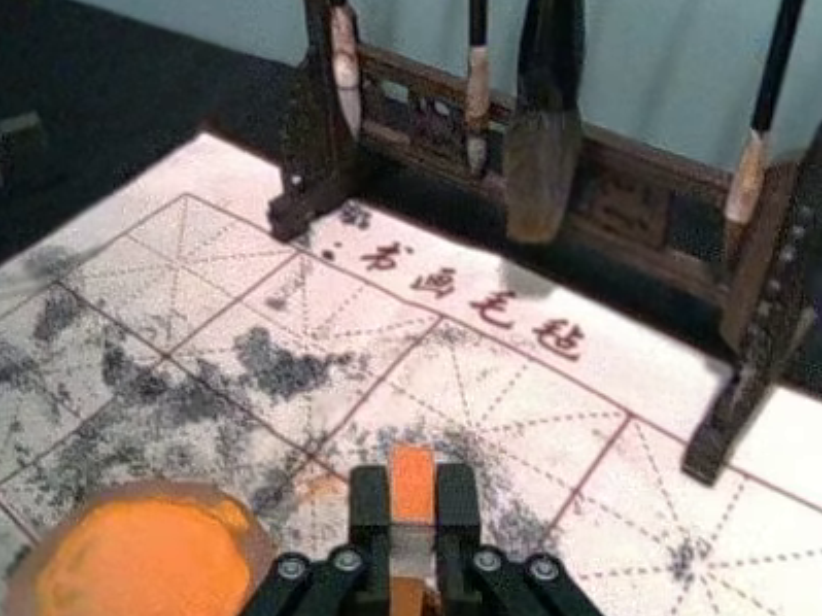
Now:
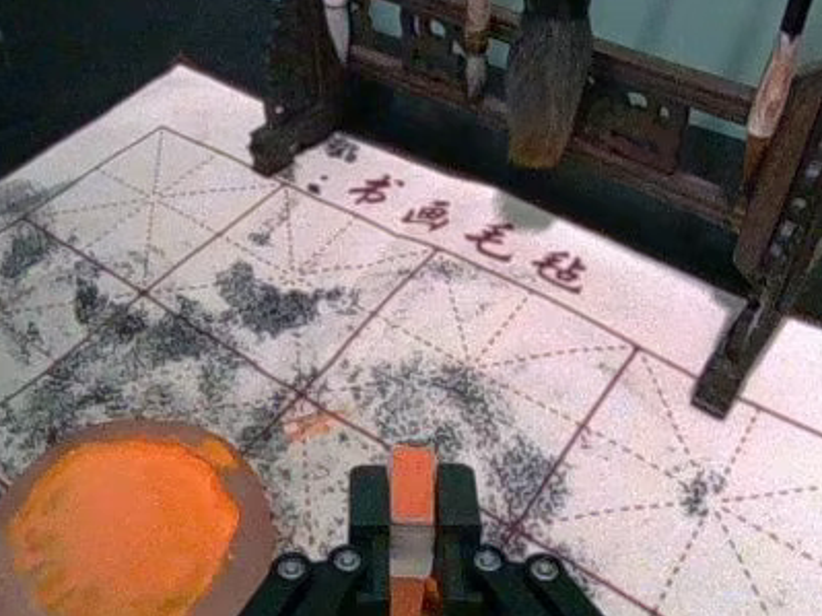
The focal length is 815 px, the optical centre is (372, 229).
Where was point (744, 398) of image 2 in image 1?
[732, 465]
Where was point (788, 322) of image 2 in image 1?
[776, 390]
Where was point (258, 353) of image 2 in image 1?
[272, 416]
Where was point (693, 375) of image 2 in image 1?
[683, 442]
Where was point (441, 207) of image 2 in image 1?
[448, 274]
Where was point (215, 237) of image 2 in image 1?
[234, 302]
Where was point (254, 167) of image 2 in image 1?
[272, 234]
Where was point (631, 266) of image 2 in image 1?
[627, 334]
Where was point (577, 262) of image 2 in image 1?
[576, 330]
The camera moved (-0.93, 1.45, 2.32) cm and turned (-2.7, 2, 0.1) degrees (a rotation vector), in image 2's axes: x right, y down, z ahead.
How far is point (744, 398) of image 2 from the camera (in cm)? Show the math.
Same point in image 1: (732, 465)
Lens distortion: small
Without the rotation = (732, 465) rotated by (2.7, -2, -0.1) degrees = (695, 420)
Parallax in x = 695 − 744 = -49 px
Pixels from centre = 695 − 372 = 323 px
Depth = (focal length × move right − pixels from centre × move ahead) ÷ parallax = (815 × (-0.93) − 323 × 2.32) ÷ (-49) = (-757.95 − 749.36) ÷ (-49) = -1507.31 ÷ (-49) = 30.8 cm
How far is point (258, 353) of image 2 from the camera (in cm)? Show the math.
Same point in image 1: (272, 416)
Lens distortion: small
Without the rotation = (272, 416) rotated by (2.7, -2, -0.1) degrees = (244, 377)
Parallax in y = 377 − 353 = 24 px
Pixels from centre = 377 − 229 = 148 px
Depth = (focal length × move down − pixels from centre × move ahead) ÷ parallax = (815 × 1.45 − 148 × 2.32) ÷ 24 = (1181.75 − 343.36) ÷ 24 = 838.39 ÷ 24 = 34.9 cm
